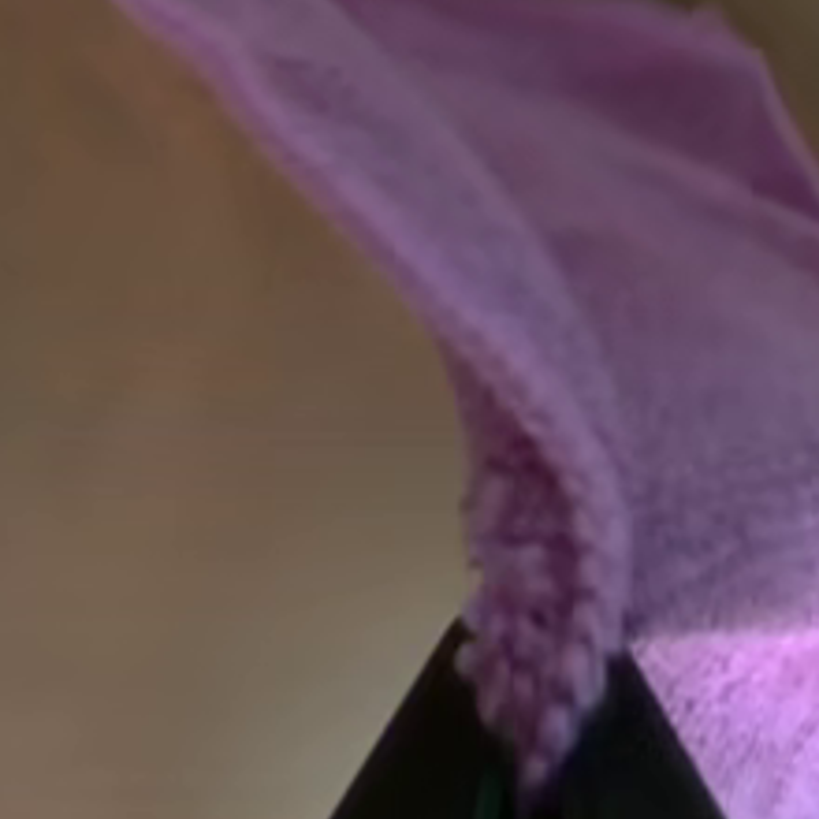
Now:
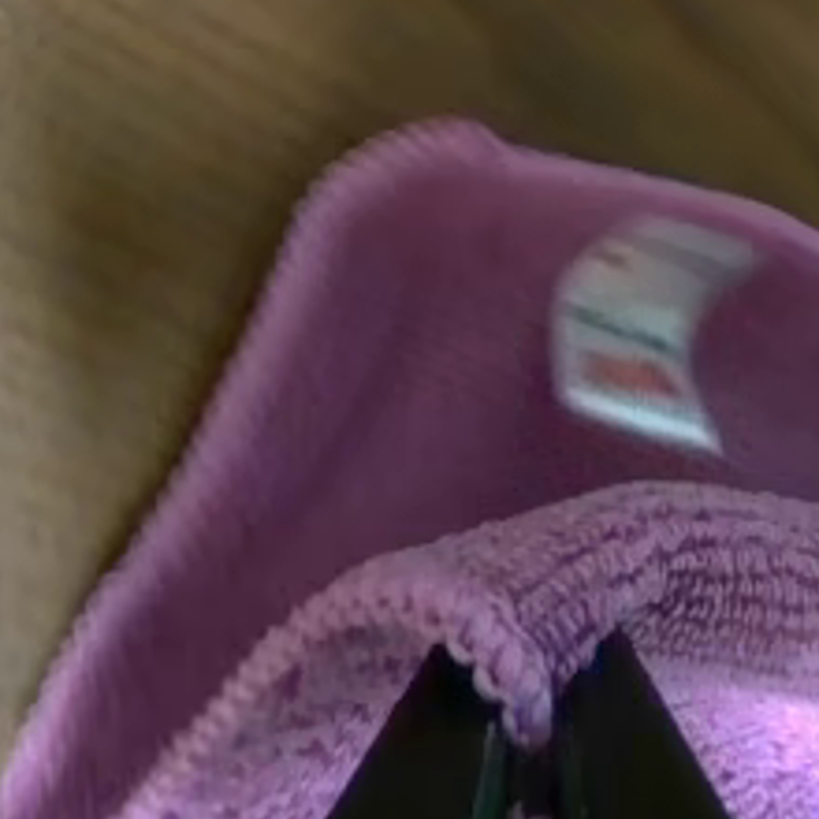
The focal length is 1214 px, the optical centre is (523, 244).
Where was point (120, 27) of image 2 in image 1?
out of view
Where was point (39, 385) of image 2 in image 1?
out of view
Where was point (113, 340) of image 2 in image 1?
out of view
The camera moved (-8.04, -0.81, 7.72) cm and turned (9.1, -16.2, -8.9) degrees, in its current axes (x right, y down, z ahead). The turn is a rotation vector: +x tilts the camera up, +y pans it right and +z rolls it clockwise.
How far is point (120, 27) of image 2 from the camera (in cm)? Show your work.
Match in image 1: out of view, so can't triangulate
Depth ≈ 13.5 cm
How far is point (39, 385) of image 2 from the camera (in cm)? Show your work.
Match in image 1: out of view, so can't triangulate
Depth ≈ 13.7 cm
